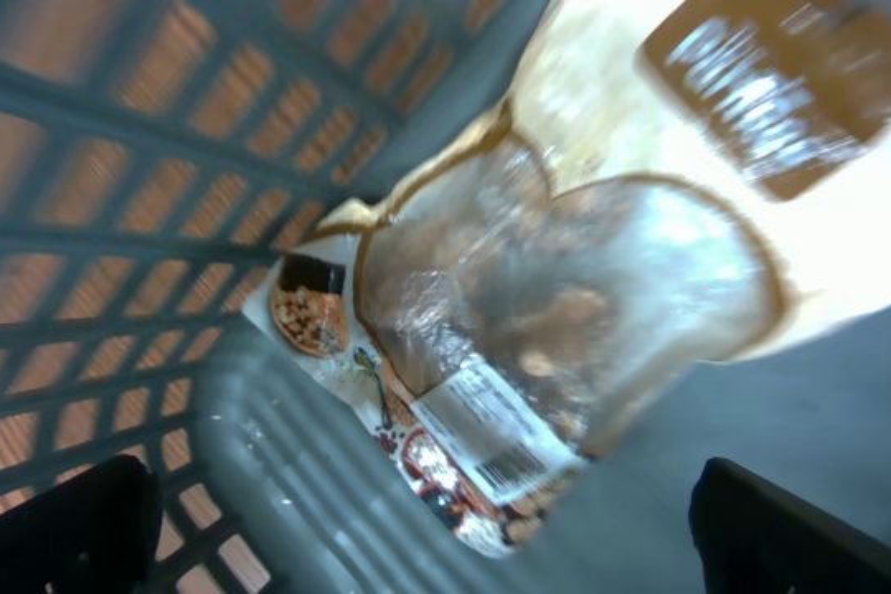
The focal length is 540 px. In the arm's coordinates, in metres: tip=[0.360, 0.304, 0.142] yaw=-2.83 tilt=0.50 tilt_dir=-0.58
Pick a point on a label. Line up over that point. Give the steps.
Label: at (510, 454)
Spot straight below the gripper: (493, 378)
Gap right in the picture ≈ 0.007 m
Gap up in the picture ≈ -0.025 m
Picture right, in the arm's axes = (cos(yaw), sin(yaw)) = (cos(-2.83), sin(-2.83)) = (-0.952, -0.307)
Picture up, in the arm's axes = (-sin(yaw), cos(yaw)) = (0.307, -0.952)
Move = gap right × picture right + gap up × picture up = 0.007 × (-0.952, -0.307) + (-0.025) × (0.307, -0.952) = (-0.014, 0.022) m
New position = tip + move = (0.360, 0.304) + (-0.014, 0.022) = (0.346, 0.326) m
Distance to move = √((-0.014)² + 0.022²) = 0.026 m
Already lined up (within 0.02 m)? 0.026 ≥ 0.02, so no
